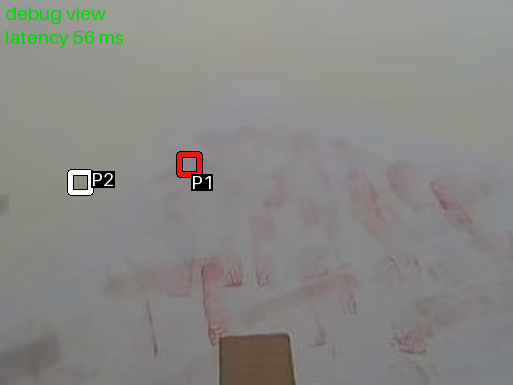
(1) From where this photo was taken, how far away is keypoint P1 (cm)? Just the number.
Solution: 29.7
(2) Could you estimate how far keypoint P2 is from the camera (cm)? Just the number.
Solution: 29.0
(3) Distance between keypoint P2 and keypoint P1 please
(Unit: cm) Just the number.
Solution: 4.5
